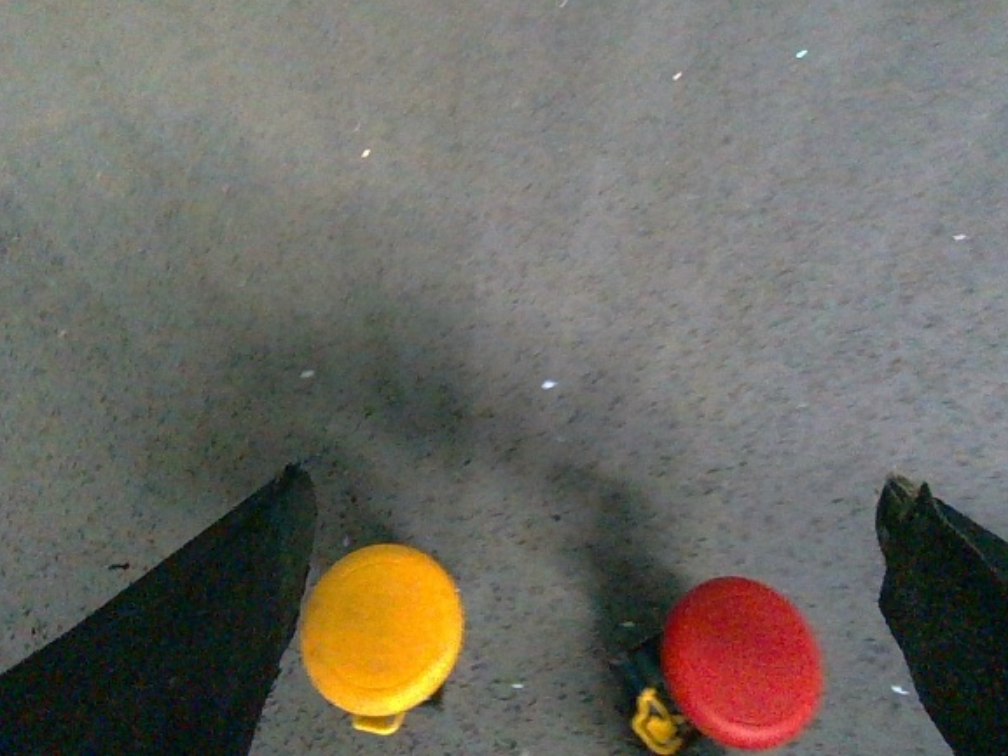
**The red button @ [741, 662] is the destination. Which way should the yellow button @ [383, 631] be pushed: left or right?
a) left b) right**
b)

**Is the yellow button @ [383, 631] thinner than 0.05 m across?
a) No b) Yes**
b)

